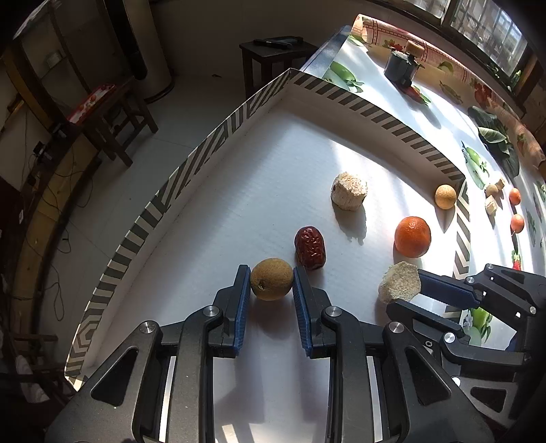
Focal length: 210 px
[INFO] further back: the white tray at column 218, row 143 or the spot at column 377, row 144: The spot at column 377, row 144.
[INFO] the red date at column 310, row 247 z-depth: 13 cm.
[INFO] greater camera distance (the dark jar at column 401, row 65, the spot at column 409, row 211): The dark jar at column 401, row 65.
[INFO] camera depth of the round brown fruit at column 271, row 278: 11 cm.
